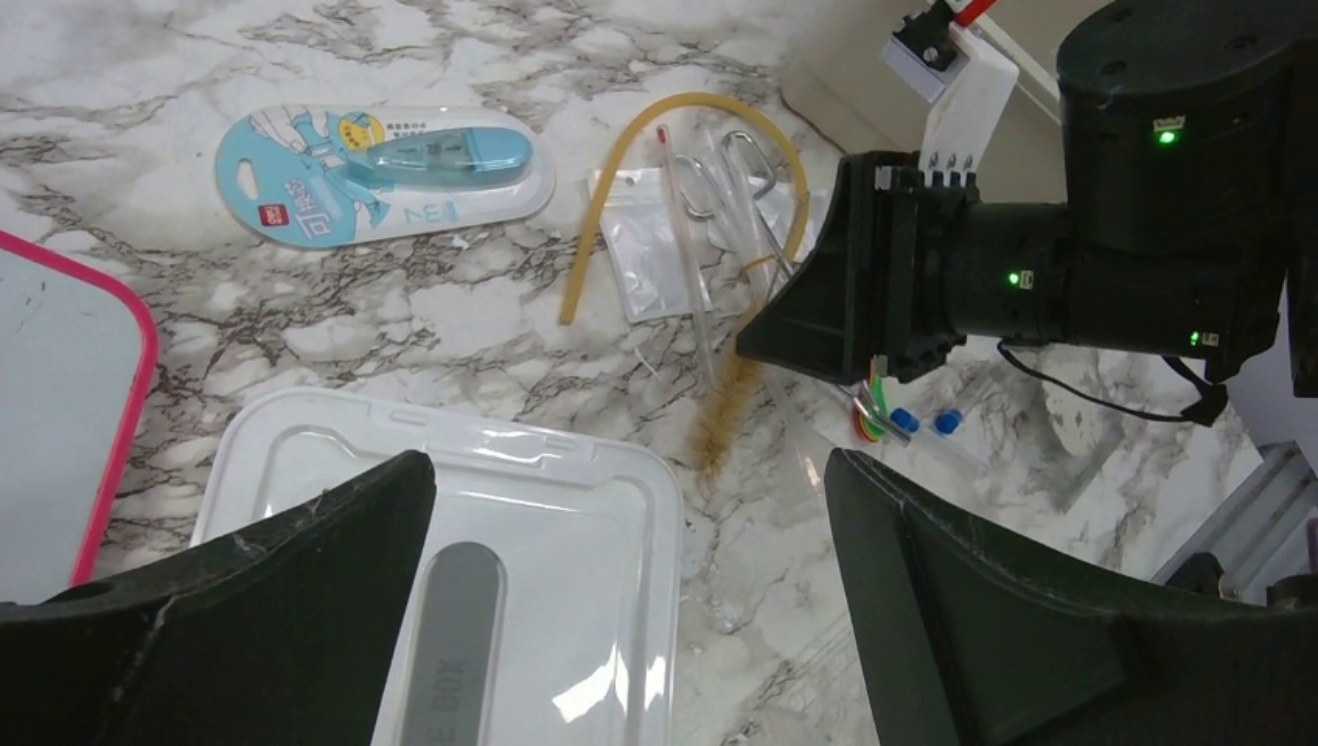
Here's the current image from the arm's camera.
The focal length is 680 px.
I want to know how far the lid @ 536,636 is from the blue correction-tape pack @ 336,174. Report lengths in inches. About 9.8 inches, straight-line.
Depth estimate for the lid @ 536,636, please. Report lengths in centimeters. Approximately 30.6 centimeters.
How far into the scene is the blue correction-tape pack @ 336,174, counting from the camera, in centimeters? Looks like 34.1 centimeters.
